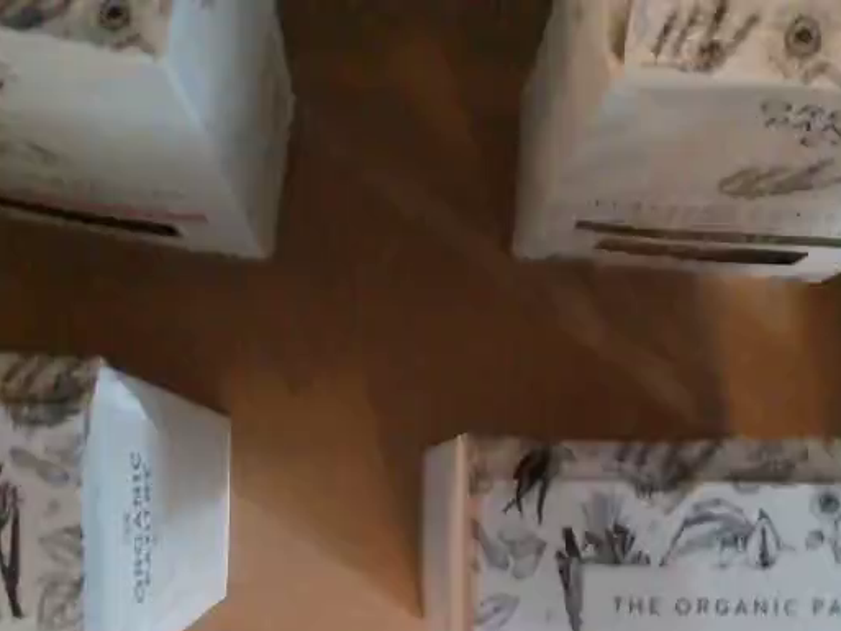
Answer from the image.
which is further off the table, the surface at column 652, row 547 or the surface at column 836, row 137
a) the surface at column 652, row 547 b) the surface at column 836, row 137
a) the surface at column 652, row 547

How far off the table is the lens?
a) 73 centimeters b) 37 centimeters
b) 37 centimeters

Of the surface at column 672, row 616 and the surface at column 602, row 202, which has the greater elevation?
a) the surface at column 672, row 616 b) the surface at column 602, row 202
a) the surface at column 672, row 616

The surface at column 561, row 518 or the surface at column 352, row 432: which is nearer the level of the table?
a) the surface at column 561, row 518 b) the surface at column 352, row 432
b) the surface at column 352, row 432

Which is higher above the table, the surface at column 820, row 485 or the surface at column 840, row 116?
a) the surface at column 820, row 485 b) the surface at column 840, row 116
a) the surface at column 820, row 485

